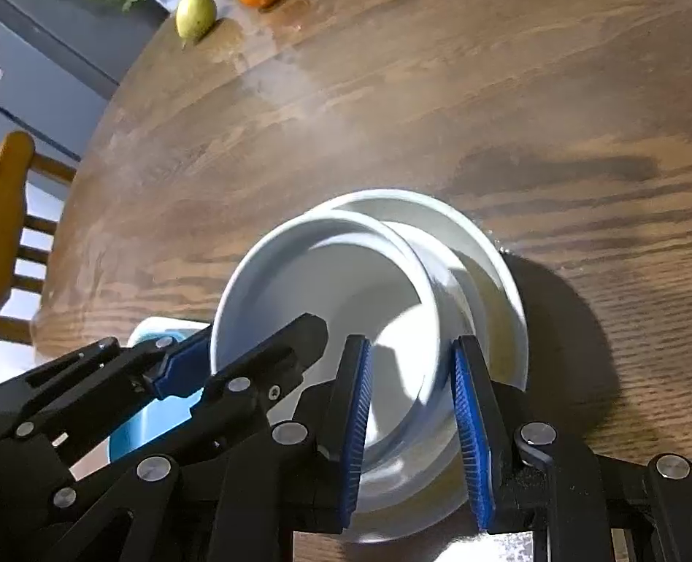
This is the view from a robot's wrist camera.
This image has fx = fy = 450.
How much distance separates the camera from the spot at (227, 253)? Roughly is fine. around 13 in
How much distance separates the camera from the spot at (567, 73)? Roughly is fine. around 8 in
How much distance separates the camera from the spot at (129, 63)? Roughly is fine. around 49 in
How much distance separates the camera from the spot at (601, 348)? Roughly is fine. around 7 in
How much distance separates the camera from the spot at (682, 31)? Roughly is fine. around 7 in
